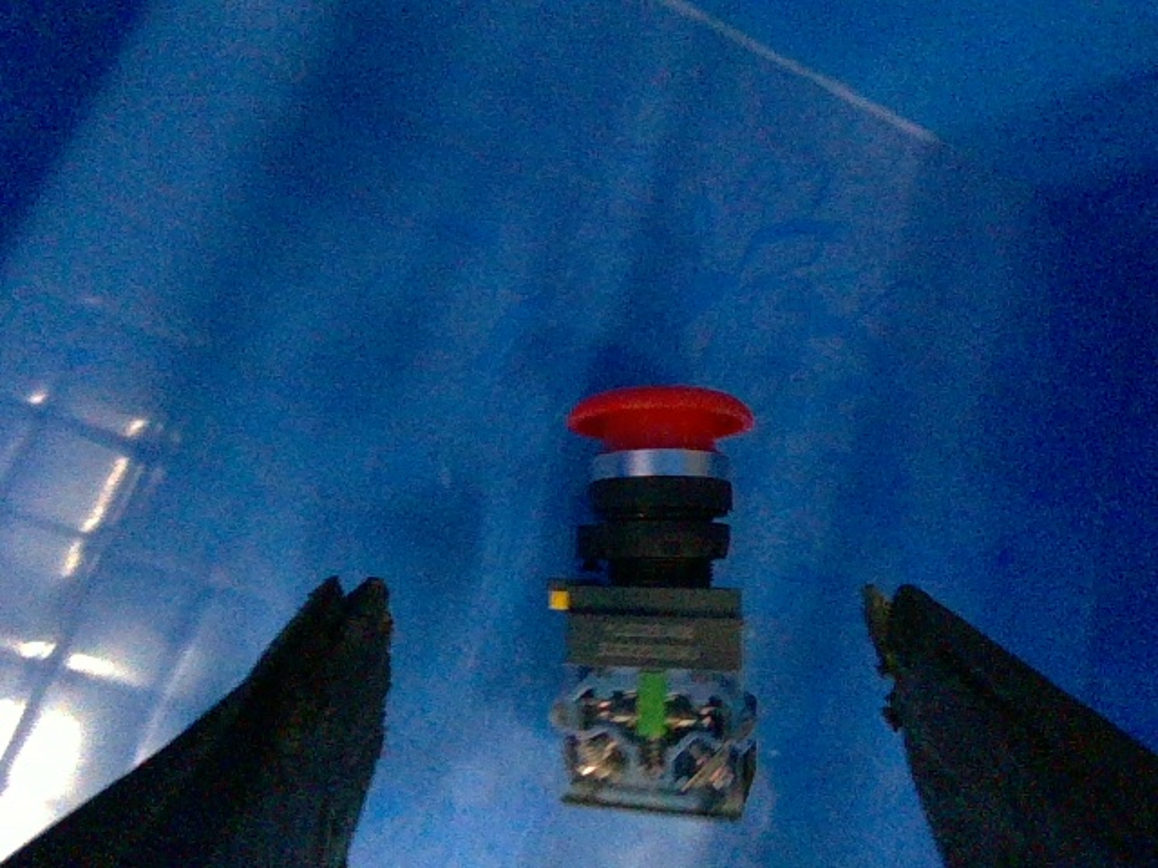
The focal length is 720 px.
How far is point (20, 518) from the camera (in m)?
0.15
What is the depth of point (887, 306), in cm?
21.7
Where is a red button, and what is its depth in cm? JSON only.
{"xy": [645, 416], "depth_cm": 15.5}
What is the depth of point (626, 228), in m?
0.20
